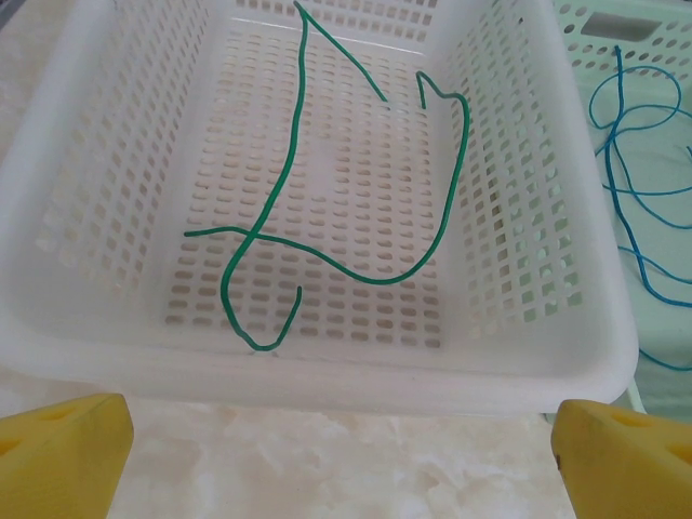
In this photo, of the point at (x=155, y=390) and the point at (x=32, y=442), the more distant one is the point at (x=155, y=390).
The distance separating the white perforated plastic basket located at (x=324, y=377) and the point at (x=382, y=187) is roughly 19.7 centimetres.
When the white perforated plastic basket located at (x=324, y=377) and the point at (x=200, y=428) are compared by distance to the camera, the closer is the white perforated plastic basket located at (x=324, y=377).
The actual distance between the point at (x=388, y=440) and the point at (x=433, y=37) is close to 32.4 centimetres.
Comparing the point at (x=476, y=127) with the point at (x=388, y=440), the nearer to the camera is the point at (x=388, y=440).
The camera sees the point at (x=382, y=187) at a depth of 31.8 centimetres.
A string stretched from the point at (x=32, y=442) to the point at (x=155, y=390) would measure 7.9 centimetres.
